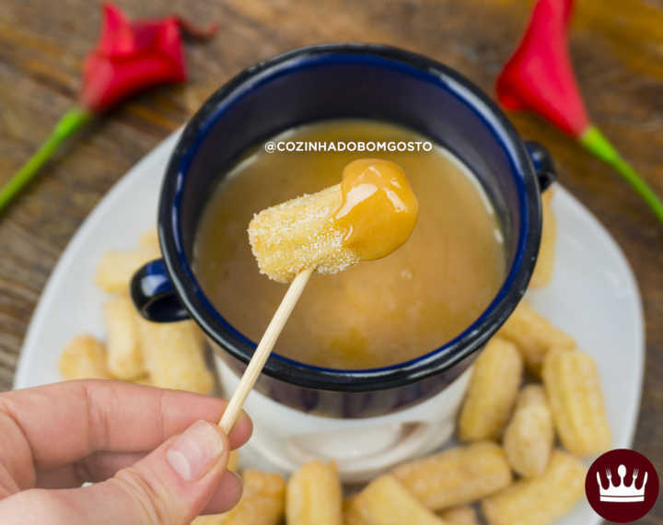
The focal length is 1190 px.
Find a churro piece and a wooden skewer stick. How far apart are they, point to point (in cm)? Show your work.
Churro piece: pixel (337, 223), depth ≈ 28.8 cm
Wooden skewer stick: pixel (263, 349), depth ≈ 28.4 cm
Difference in the image plane ≈ 3.5 cm
Depth difference = 28.8 − 28.4 = 0.4 cm
Straight-line distance = √(difference in the image plane² + depth difference²) = √(3.5² + 0.4²) = 3.5 cm
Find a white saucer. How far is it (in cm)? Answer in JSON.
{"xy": [566, 302], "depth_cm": 38.5}
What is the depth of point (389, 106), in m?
0.349
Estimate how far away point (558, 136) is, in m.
0.425
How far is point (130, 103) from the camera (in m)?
0.433
